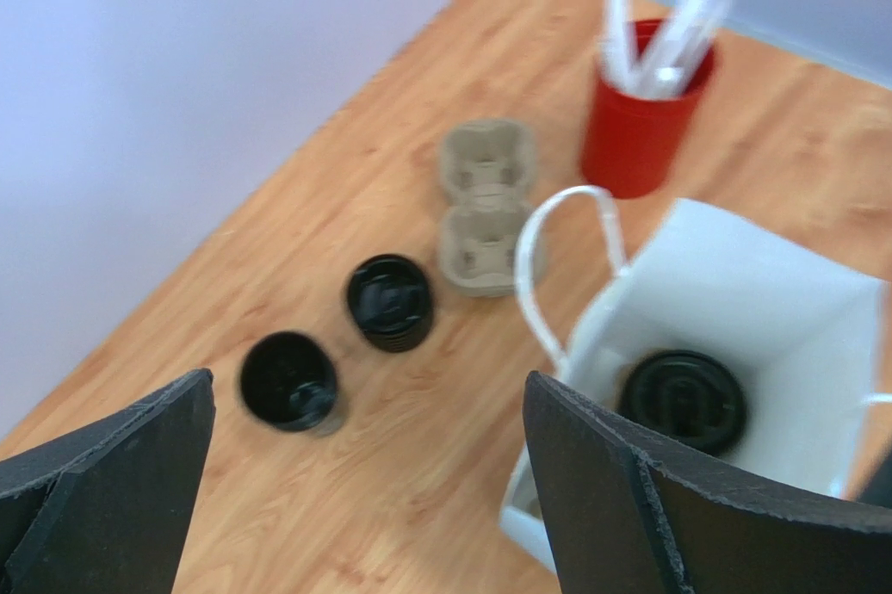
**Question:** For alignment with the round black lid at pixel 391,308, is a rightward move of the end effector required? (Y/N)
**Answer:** Y.

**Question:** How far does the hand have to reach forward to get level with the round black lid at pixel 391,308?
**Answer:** 29.3 centimetres.

